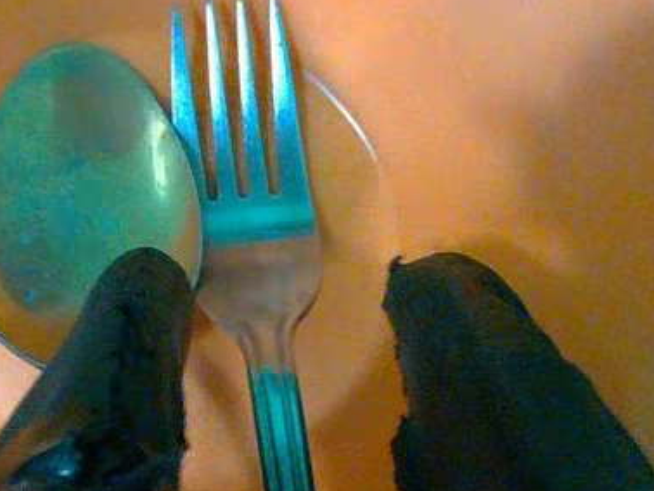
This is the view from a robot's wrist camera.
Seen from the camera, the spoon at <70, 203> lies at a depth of 11.6 cm.
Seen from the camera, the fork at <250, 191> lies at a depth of 12.2 cm.
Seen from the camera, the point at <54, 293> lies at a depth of 11.4 cm.
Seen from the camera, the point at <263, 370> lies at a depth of 10.7 cm.
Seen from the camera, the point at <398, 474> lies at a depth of 9.2 cm.
